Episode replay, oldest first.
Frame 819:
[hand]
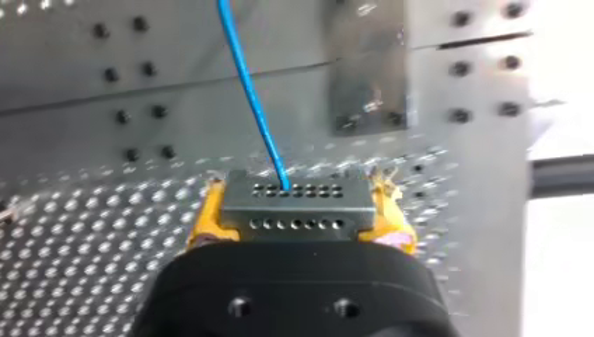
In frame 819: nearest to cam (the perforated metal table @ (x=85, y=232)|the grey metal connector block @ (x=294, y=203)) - the grey metal connector block
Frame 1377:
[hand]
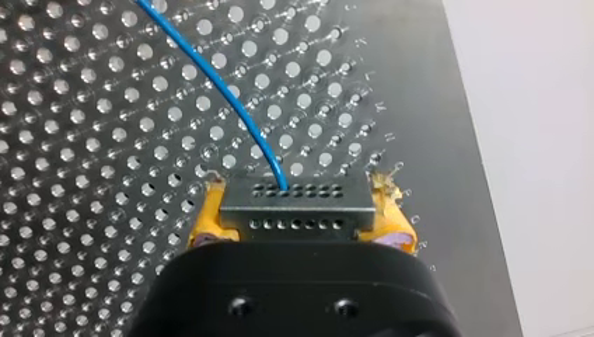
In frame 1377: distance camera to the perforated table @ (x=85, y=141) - 27.8 centimeters
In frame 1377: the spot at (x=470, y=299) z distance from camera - 30.1 centimeters
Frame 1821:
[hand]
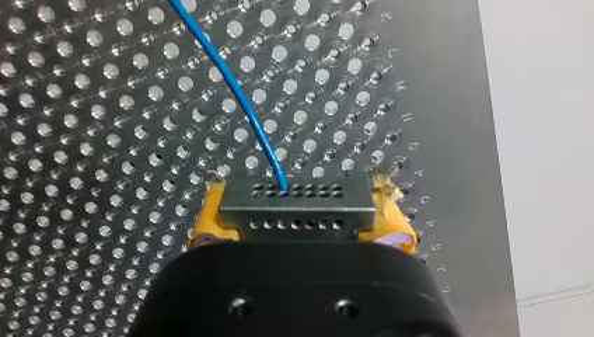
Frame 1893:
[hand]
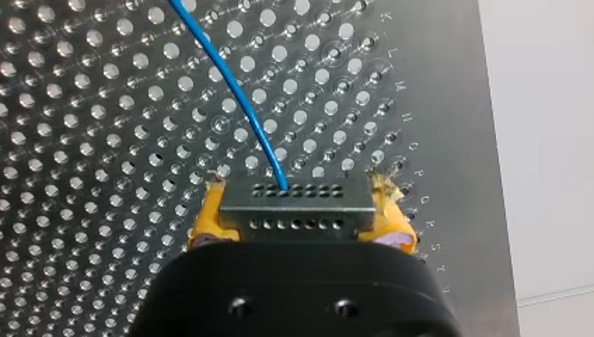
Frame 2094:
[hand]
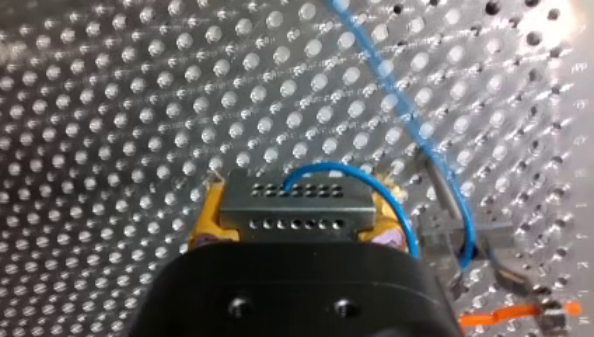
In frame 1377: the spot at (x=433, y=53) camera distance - 24.7 centimeters
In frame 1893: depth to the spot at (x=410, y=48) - 24.3 centimeters
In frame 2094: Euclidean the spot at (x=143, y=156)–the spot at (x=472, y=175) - 22.0 centimeters
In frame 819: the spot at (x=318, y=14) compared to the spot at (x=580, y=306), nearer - the spot at (x=318, y=14)
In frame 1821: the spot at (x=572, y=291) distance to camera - 51.5 centimeters
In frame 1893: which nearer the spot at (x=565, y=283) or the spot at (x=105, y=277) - the spot at (x=105, y=277)
